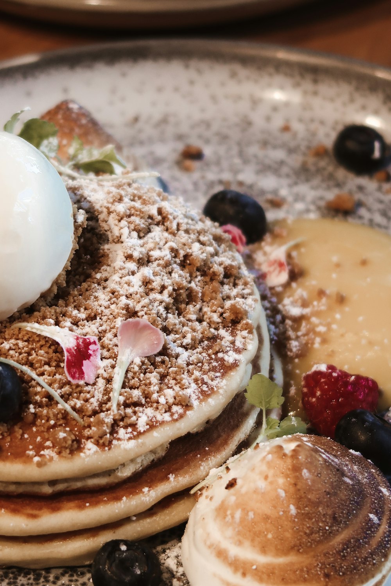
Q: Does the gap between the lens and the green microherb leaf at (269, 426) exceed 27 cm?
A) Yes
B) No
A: B
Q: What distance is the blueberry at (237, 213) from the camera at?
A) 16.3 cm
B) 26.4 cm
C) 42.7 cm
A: B
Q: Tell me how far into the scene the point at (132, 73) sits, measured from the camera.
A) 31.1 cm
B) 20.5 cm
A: A
